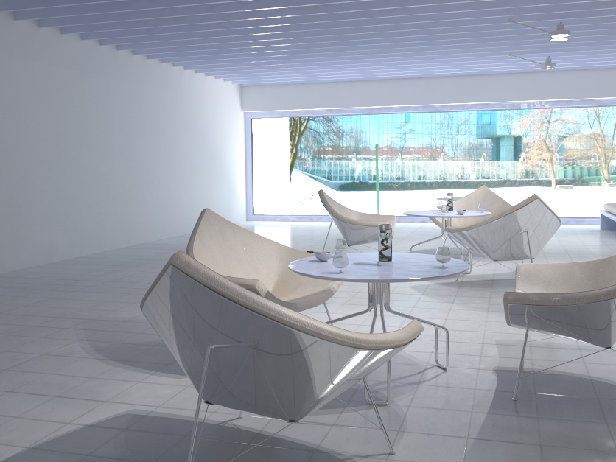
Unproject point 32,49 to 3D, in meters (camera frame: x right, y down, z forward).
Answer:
(-2.81, -1.85, 6.68)

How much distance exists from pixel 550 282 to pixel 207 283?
6.92 ft

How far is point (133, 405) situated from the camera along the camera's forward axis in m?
2.76

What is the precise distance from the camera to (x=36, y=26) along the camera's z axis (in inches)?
265

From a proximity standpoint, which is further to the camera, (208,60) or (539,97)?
(539,97)

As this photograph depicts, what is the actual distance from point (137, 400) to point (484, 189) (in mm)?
5359

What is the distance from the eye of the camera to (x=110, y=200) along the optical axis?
8.04 metres

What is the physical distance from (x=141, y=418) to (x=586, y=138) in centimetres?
1107

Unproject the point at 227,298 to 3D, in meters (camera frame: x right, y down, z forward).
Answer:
(-0.22, 0.18, 1.76)

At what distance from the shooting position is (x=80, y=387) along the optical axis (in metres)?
2.99

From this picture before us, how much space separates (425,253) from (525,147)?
5780 mm

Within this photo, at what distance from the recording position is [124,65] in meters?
8.27

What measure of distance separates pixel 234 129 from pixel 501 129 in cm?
499

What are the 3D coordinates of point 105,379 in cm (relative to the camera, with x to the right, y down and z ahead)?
(-95, 70, 310)

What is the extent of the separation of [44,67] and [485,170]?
8.26m

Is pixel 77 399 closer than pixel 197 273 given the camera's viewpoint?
No

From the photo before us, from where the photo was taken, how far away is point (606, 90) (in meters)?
9.99

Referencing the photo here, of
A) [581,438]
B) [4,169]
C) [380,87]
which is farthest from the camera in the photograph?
[380,87]

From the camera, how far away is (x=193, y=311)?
184 centimetres

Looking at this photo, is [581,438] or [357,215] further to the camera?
[357,215]

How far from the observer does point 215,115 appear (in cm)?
1080

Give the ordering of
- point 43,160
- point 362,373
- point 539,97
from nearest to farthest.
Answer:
point 362,373 < point 43,160 < point 539,97

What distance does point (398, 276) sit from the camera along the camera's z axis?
8.69ft
